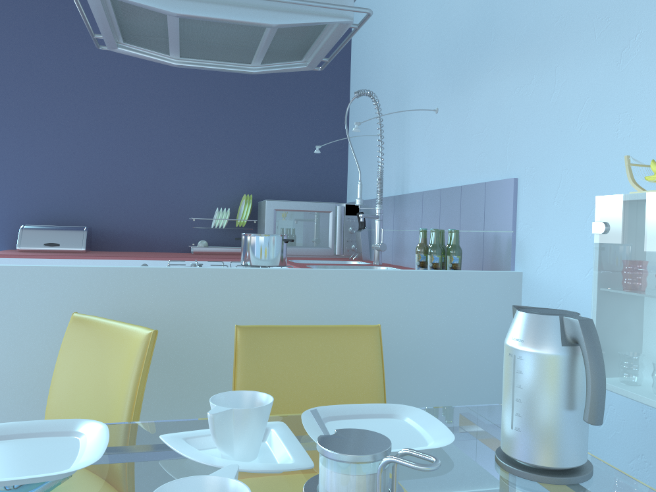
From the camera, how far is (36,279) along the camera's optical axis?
1.61 metres

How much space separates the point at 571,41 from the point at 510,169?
47 centimetres

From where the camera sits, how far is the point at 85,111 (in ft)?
12.0

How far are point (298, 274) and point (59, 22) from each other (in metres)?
2.82

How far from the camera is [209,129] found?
385 centimetres

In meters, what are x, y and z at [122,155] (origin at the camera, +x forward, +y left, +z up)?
(3.73, 1.31, 0.58)

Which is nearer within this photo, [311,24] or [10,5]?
[311,24]

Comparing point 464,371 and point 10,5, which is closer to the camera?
point 464,371

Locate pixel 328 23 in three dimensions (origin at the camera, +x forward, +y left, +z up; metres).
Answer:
(1.82, 0.00, 0.70)

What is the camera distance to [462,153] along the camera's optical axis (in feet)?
7.92

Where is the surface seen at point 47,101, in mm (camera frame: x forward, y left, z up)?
(3608, 1736, 892)

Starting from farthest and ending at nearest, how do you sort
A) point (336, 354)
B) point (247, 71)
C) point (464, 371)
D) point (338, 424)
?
point (247, 71)
point (464, 371)
point (336, 354)
point (338, 424)

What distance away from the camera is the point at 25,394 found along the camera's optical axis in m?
1.61

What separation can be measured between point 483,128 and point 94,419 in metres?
1.69

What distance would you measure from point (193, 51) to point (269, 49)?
29 centimetres

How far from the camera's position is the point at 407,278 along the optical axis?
187 cm

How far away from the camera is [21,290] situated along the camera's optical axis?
5.24 feet

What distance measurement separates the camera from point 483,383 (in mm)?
1947

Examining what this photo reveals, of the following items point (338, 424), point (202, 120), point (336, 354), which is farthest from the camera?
point (202, 120)

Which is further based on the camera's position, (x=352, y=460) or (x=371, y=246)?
(x=371, y=246)

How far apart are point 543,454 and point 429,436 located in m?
0.19

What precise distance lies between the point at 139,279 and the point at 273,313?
1.32ft

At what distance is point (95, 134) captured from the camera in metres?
3.68
